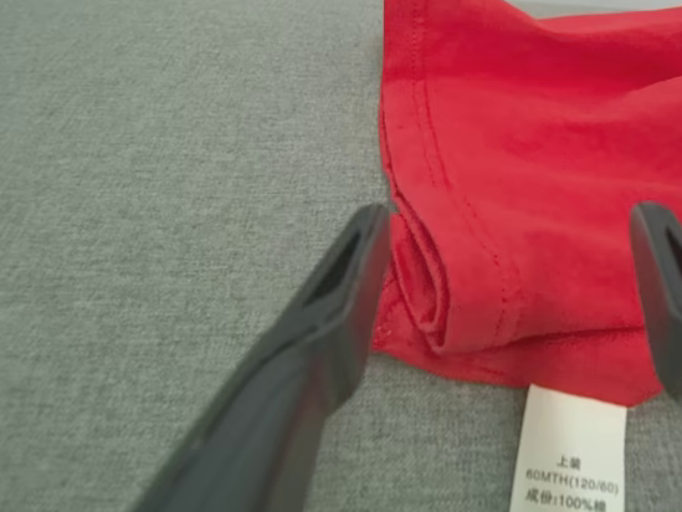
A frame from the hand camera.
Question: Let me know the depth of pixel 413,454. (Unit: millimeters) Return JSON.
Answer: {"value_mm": 144}

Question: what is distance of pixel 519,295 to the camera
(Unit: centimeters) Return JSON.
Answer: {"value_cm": 14.7}

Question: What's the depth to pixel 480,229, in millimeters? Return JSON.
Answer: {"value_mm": 164}

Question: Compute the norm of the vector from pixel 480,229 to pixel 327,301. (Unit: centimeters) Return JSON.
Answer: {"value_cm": 8.6}

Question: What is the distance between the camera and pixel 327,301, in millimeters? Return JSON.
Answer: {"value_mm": 89}

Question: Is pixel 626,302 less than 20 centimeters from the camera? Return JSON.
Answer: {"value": true}

